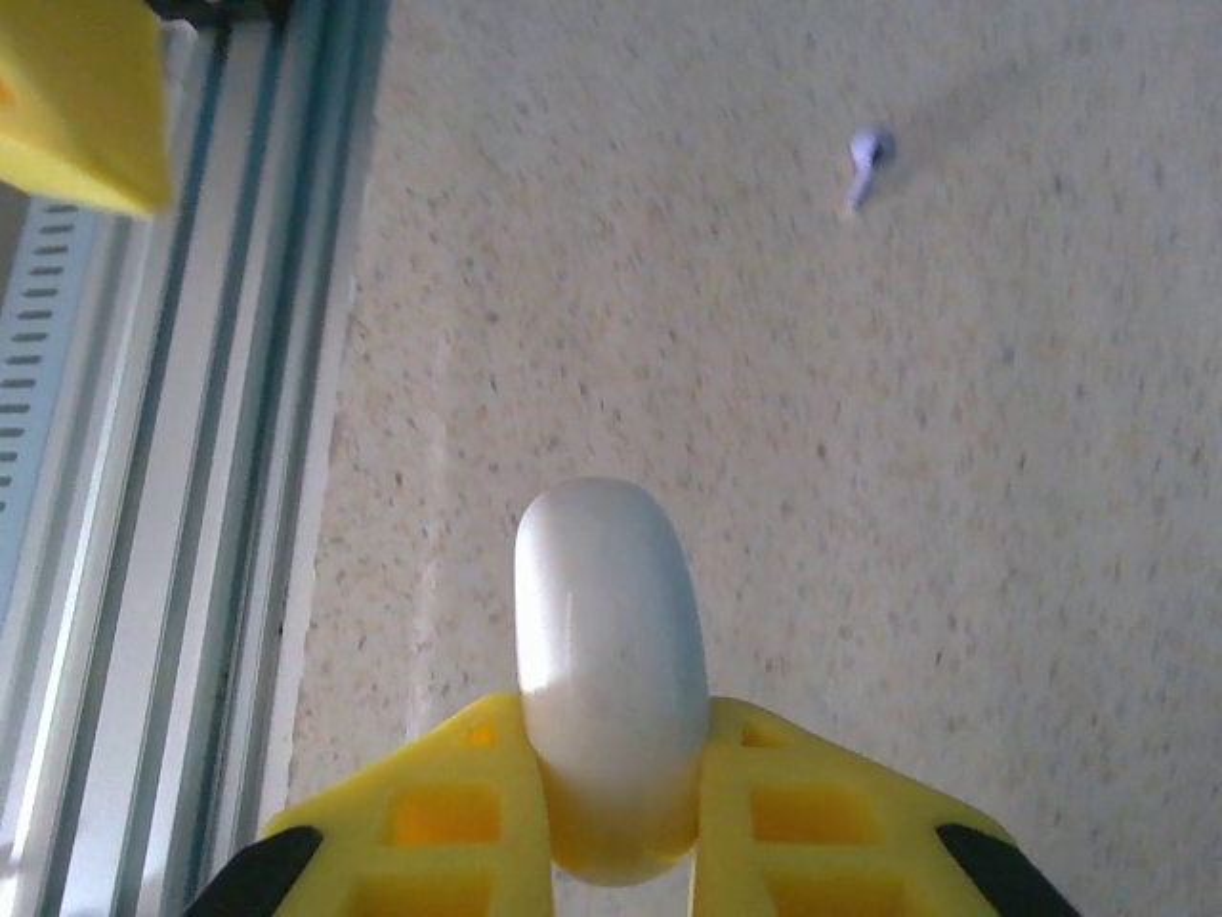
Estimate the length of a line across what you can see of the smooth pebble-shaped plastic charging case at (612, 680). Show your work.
True span ≈ 2.0 cm
Edge pixels: (521, 692), (705, 669)
Span in the image = √((705 - 521)² + (692 - 669)²) = 185 px
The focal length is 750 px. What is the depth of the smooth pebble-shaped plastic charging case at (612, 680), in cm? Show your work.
Depth = focal length · true span / span in the image = 750 · 2.0 / 185 = 8.1 cm
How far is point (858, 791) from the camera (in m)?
0.068
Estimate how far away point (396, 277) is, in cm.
31.1
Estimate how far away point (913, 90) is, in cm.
29.7
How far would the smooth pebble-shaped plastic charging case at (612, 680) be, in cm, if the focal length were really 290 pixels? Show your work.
Depth = focal length · true span / span in the image = 290 · 2.0 / 185 = 3.1 cm
